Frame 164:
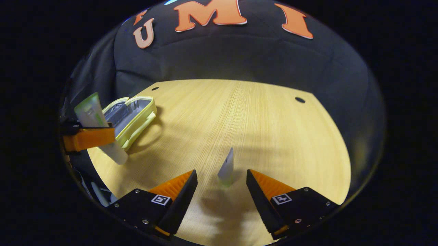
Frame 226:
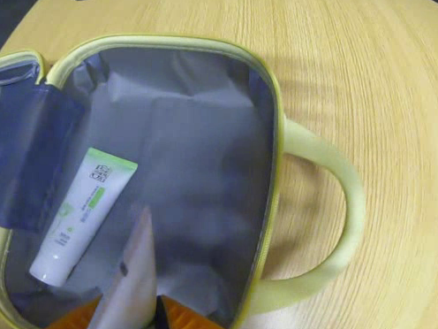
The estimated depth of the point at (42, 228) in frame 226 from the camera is 0.23 meters.
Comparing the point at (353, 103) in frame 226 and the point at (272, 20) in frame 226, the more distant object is the point at (272, 20) in frame 226.
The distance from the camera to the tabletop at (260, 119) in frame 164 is 0.32 meters.
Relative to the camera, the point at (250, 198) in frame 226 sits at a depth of 0.25 meters.
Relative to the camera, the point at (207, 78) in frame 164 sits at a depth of 0.62 meters.
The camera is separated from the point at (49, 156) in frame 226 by 0.24 meters.
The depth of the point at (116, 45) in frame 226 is 0.25 meters.
